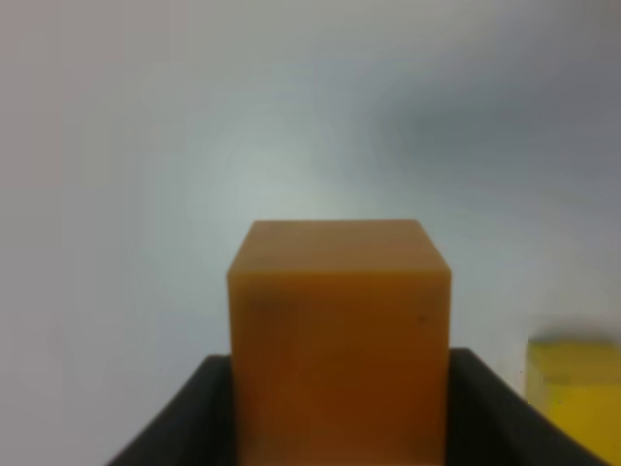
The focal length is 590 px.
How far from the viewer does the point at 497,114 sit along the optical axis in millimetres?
231

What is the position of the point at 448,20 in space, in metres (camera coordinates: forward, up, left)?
(0.228, 0.081, -0.052)

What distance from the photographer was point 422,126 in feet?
0.775

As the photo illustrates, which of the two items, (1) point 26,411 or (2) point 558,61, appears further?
(1) point 26,411

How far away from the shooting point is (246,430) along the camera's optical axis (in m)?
0.111

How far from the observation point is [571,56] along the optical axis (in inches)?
8.81

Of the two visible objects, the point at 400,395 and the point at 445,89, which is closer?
the point at 400,395

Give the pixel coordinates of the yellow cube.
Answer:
[574, 389]

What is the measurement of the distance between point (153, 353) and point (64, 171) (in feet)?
0.295

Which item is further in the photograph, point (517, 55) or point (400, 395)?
point (517, 55)

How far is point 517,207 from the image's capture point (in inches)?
9.31

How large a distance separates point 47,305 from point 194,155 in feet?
0.326

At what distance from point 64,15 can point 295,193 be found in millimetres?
121

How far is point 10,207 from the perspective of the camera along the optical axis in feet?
0.872

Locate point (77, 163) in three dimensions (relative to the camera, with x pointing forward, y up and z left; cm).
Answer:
(25.8, 3.0, 10.2)

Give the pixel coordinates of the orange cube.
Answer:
(340,331)

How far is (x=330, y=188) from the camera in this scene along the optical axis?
0.807 ft

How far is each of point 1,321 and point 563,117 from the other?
259mm

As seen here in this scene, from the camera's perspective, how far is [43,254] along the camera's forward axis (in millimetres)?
268
